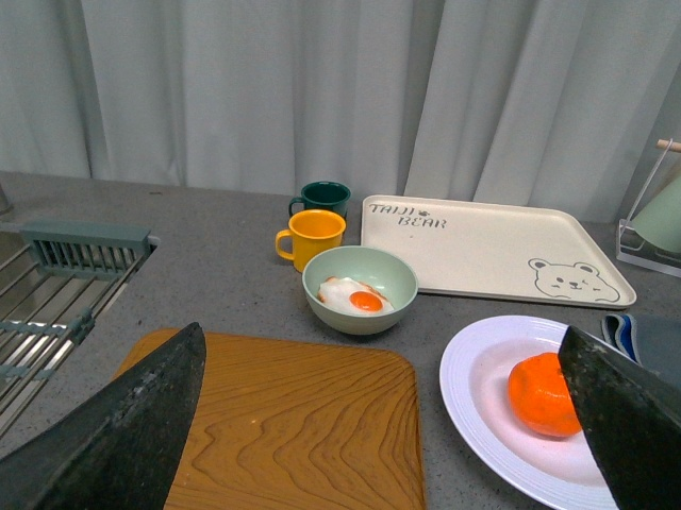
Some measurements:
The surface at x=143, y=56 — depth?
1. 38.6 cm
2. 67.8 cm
2

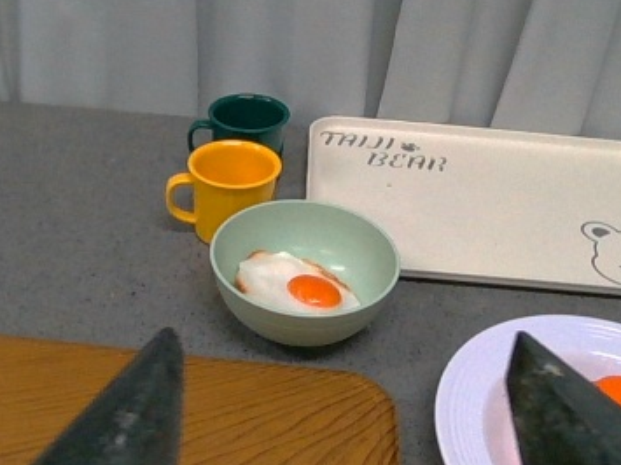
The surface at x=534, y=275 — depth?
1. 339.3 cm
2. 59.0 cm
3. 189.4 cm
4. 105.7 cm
2

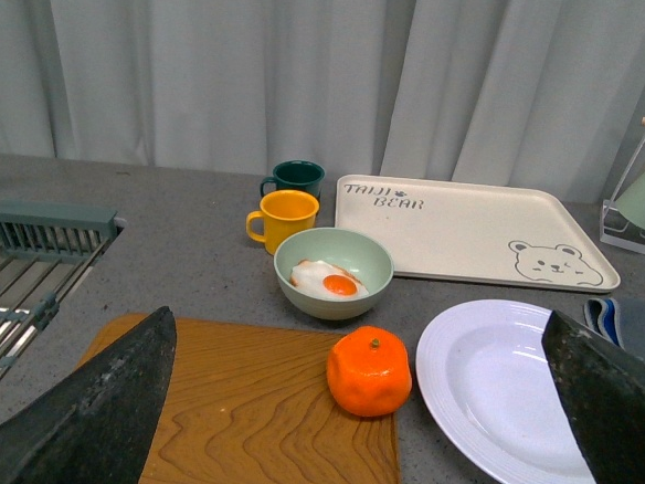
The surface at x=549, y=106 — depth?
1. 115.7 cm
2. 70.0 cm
2

